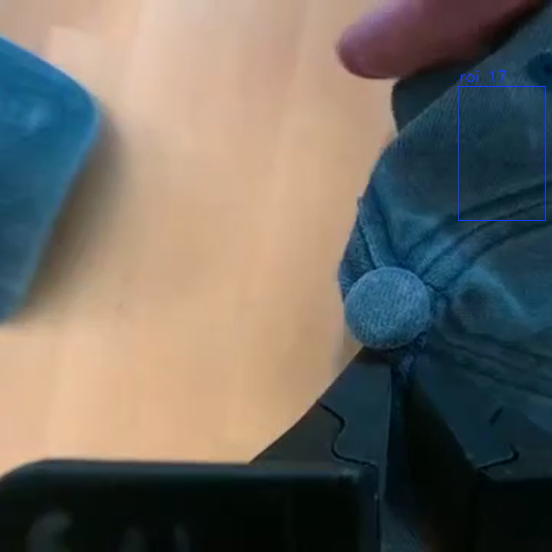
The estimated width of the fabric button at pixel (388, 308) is 1.6 cm.
